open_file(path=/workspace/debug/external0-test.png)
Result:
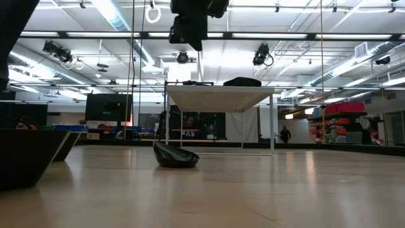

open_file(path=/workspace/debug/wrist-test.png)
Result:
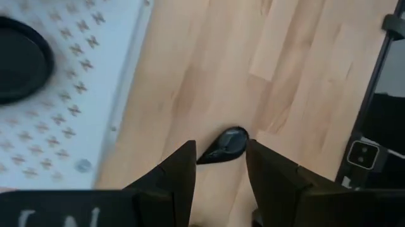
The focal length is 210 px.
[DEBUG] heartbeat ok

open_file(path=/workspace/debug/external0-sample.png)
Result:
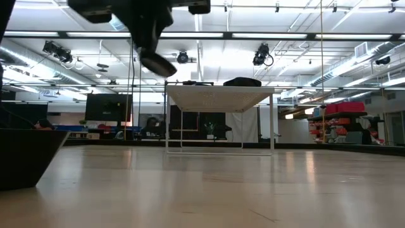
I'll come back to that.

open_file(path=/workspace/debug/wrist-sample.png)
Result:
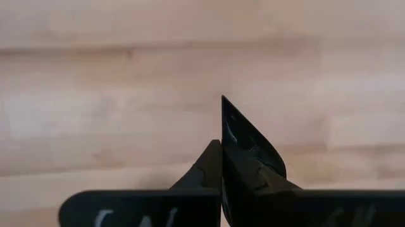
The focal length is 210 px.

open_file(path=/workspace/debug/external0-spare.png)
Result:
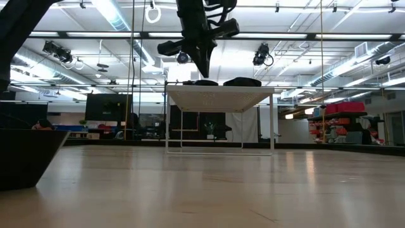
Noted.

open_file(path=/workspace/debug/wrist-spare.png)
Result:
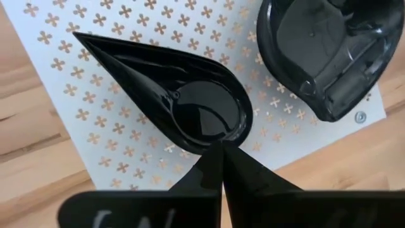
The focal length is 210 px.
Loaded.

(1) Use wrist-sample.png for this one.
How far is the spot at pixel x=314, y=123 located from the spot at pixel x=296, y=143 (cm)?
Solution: 3.3 centimeters
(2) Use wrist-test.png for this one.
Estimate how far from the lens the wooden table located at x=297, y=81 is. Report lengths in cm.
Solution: 34.0 centimeters
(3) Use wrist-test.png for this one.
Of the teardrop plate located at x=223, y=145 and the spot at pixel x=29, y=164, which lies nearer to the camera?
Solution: the spot at pixel x=29, y=164
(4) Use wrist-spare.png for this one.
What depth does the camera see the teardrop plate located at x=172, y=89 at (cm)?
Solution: 11.7 centimeters
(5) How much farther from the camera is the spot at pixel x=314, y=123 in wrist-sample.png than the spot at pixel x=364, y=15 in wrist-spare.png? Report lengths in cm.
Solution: 13.2 centimeters
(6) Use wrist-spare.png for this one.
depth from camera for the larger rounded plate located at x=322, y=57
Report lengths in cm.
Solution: 11.6 centimeters
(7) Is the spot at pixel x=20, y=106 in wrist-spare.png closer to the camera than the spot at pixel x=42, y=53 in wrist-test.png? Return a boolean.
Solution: false
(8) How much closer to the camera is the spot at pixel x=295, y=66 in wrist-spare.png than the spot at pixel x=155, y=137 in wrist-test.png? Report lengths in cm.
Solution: 17.4 centimeters
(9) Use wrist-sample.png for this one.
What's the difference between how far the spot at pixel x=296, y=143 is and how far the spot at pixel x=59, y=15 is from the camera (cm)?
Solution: 5.3 centimeters
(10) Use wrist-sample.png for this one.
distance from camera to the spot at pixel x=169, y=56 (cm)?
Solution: 21.9 centimeters
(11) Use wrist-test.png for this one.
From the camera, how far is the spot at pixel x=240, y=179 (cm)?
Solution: 33.3 centimeters
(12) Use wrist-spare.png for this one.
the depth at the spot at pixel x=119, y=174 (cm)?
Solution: 13.1 centimeters
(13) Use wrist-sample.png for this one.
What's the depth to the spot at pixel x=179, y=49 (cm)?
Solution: 21.7 centimeters
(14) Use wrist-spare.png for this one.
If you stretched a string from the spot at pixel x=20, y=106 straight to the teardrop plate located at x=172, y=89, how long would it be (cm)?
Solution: 23.2 centimeters
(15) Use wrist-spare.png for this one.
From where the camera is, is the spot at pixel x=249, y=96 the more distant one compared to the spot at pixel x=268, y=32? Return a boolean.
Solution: true
